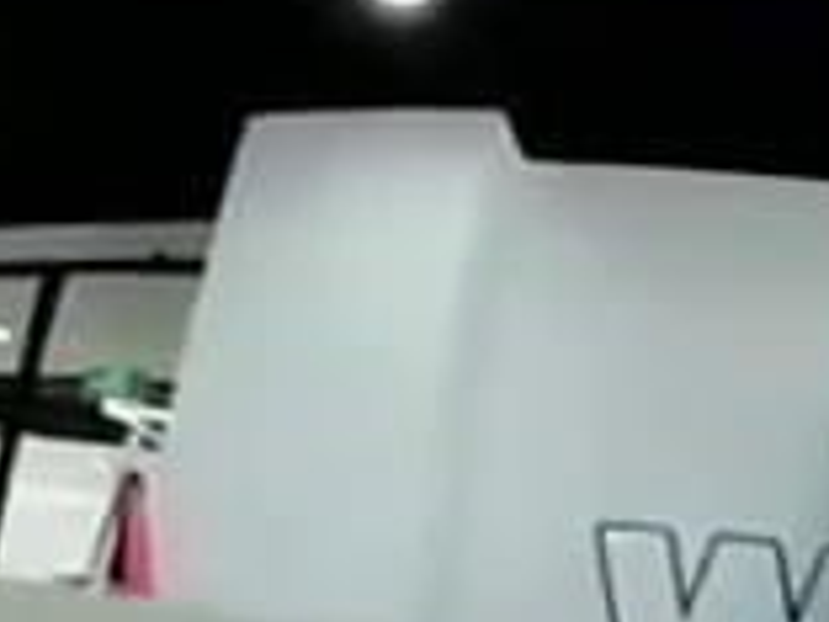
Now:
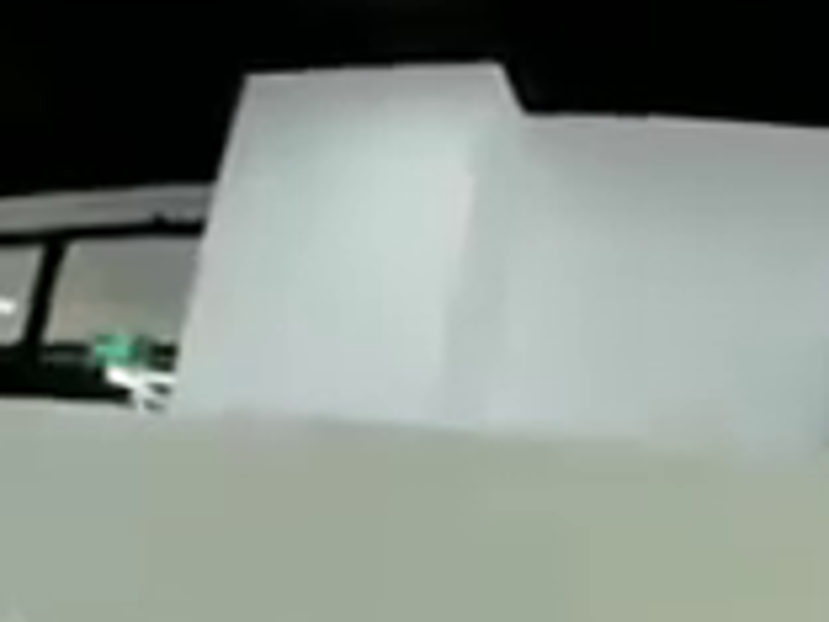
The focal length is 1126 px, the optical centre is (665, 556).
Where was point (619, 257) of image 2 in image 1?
[618, 309]
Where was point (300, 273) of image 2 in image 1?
[298, 318]
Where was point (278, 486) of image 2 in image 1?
out of view
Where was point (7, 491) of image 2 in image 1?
out of view
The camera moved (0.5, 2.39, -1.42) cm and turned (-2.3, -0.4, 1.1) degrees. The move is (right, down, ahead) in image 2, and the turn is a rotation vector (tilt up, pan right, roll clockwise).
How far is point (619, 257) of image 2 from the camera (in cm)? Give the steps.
Same point in image 1: (618, 309)
Lens distortion: small
Without the rotation = (618, 309) rotated by (2.3, 0.4, -1.1) degrees = (620, 262)
Disparity in y = 262 - 257 = 5 px, too small to triangulate
Estimated depth: about 273.8 cm
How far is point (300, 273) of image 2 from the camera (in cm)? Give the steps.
Same point in image 1: (298, 318)
Lens distortion: too large to triangulate
Estimated depth: about 256.3 cm
